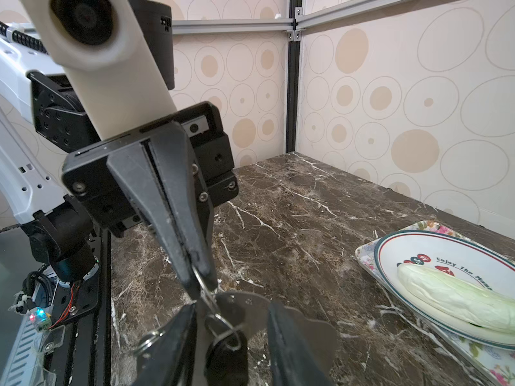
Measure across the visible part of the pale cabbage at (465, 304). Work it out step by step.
True size ~ 4.7 cm
Opposite edges: (460, 319), (474, 284)
Size in pixels = sqrt((474 - 460)**2 + (319 - 284)**2) = 38 px
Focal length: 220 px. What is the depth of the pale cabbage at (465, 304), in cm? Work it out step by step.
Distance from the camera = focal length * true size / size in pixels = 220 * 4.7 / 38 = 27.2 cm
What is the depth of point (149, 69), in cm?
11.8
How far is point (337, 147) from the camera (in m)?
0.74
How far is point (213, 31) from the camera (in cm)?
62.8
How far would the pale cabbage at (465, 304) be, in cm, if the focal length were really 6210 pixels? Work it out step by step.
Distance from the camera = focal length * true size / size in pixels = 6210 * 4.7 / 38 = 768.1 cm
